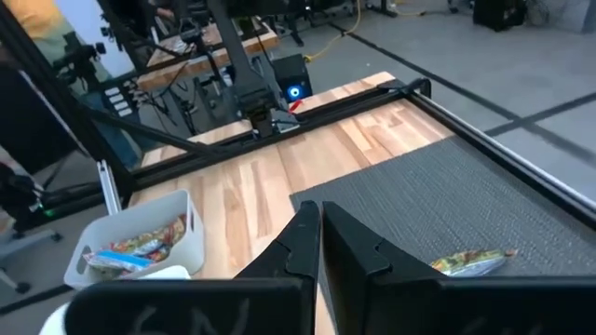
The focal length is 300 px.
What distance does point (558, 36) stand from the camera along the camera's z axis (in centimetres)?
262.0

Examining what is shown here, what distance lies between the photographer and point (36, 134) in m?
2.637

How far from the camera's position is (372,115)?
0.746 m

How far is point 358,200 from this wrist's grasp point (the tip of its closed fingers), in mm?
440

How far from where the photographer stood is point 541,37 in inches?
105.52

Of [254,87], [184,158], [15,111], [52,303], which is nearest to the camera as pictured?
[254,87]

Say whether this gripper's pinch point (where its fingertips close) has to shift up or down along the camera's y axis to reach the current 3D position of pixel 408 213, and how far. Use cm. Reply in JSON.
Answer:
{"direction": "down", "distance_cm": 6.0}

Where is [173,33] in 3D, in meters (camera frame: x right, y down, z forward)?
(-0.976, -1.053, 2.410)

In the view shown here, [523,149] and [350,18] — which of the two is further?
[350,18]

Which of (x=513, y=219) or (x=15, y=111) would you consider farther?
(x=15, y=111)

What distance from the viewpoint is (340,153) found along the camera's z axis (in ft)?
2.155

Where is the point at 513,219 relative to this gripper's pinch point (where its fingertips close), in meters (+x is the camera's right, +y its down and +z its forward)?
(0.303, 0.060, 0.323)

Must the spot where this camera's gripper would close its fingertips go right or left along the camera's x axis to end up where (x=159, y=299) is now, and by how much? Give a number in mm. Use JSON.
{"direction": "left", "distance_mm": 26}

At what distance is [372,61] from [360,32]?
112.4 cm

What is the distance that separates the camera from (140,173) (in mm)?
763

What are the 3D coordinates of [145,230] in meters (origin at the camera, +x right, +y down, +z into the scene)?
(-0.278, 0.121, 0.559)

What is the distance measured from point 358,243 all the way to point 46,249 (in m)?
2.624

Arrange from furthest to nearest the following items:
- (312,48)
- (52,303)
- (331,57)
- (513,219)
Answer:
(312,48)
(331,57)
(52,303)
(513,219)

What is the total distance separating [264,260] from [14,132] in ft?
11.261

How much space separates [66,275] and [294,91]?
72.37 inches

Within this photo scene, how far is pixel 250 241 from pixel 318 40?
4098 millimetres

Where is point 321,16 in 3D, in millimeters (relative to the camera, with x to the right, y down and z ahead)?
(433, -2478, 5041)

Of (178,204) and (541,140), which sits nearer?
(178,204)

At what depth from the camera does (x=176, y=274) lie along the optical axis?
0.406 meters

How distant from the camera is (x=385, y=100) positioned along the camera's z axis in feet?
2.526

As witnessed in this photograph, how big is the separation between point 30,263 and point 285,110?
217.9cm

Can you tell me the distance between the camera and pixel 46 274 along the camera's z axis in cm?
181.9
